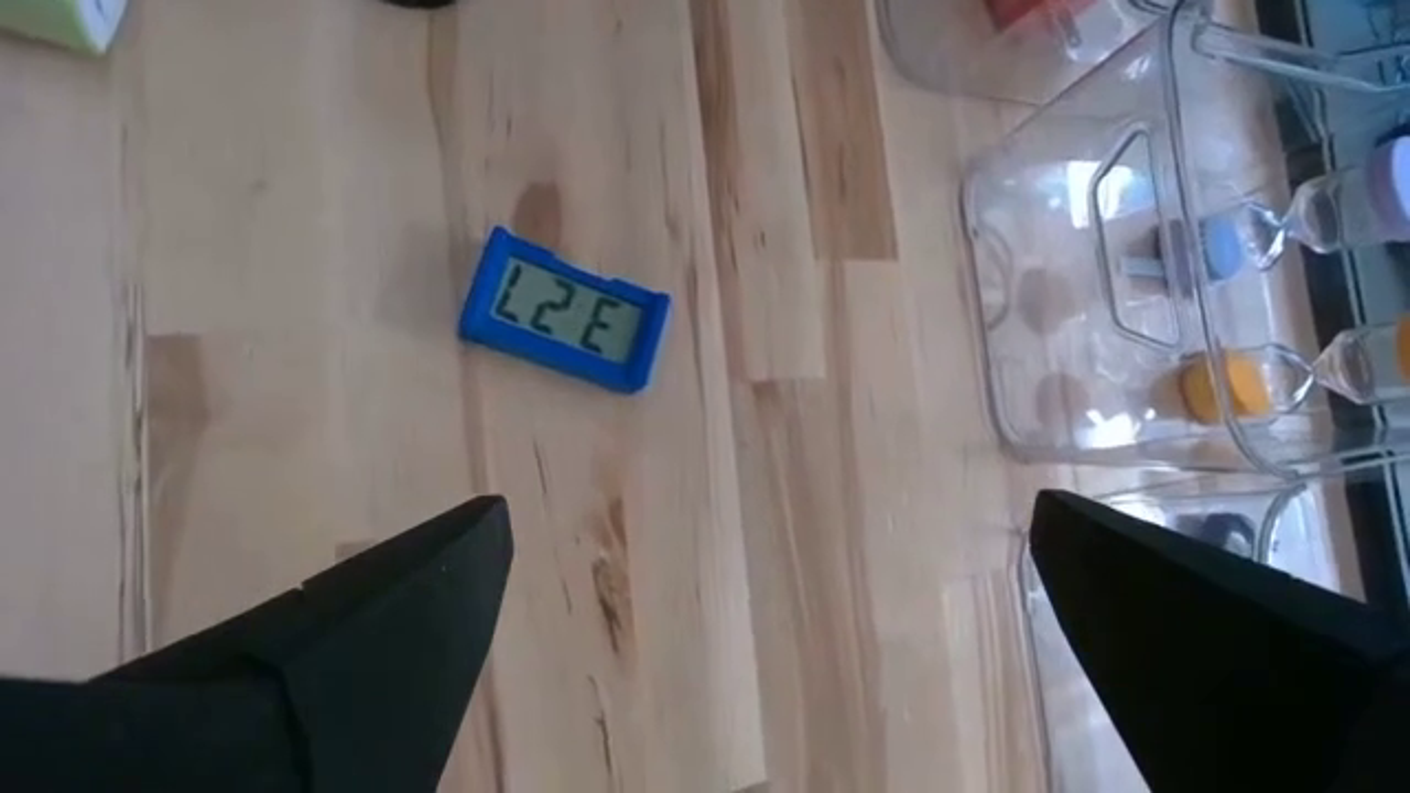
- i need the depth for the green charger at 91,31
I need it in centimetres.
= 18.6
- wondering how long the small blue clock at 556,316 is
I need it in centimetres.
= 6.1
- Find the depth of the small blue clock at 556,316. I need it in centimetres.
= 23.1
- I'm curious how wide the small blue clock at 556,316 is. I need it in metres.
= 0.033
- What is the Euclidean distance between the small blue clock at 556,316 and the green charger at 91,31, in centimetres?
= 14.0
